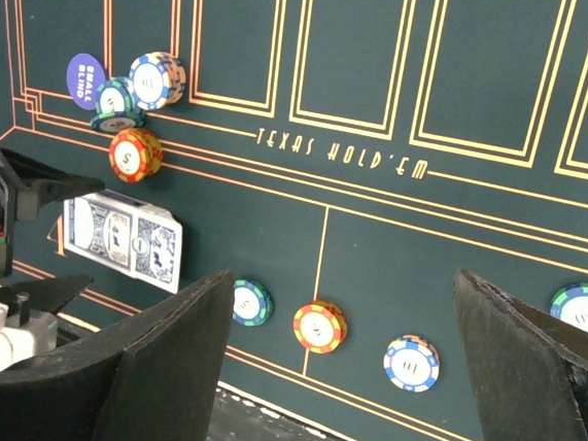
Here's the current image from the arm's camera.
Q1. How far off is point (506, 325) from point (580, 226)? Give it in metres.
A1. About 0.203 metres apart.

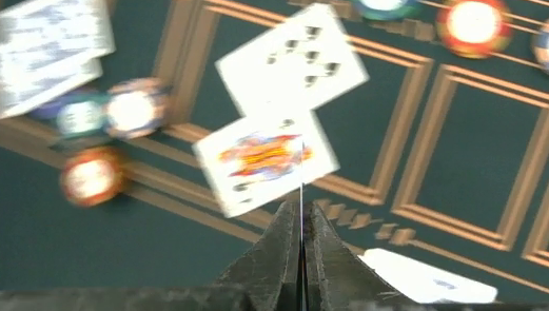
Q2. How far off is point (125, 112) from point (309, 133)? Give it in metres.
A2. About 0.138 metres apart.

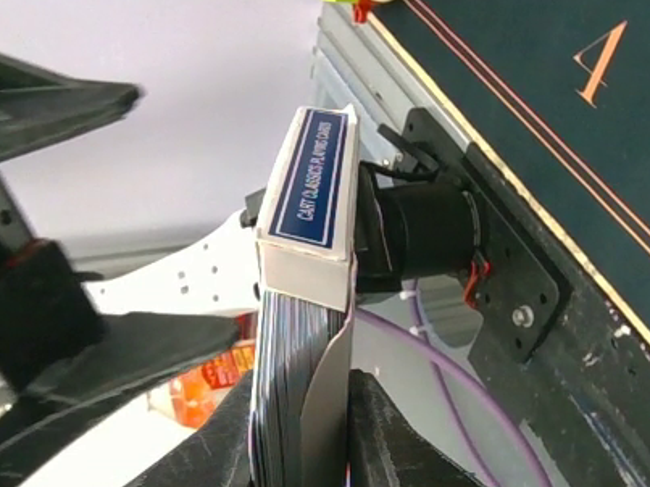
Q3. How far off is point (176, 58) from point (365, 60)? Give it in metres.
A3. About 0.174 metres apart.

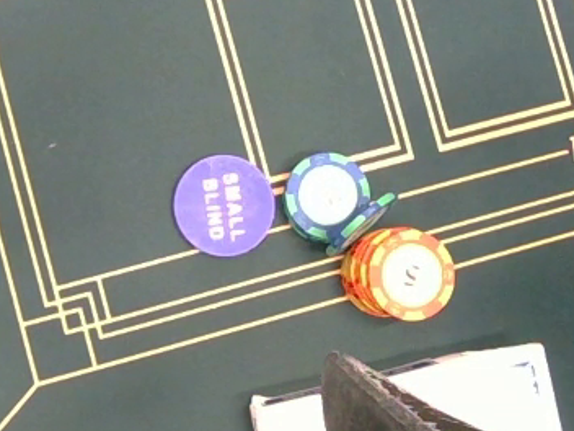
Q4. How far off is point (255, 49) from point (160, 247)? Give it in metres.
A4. About 0.105 metres apart.

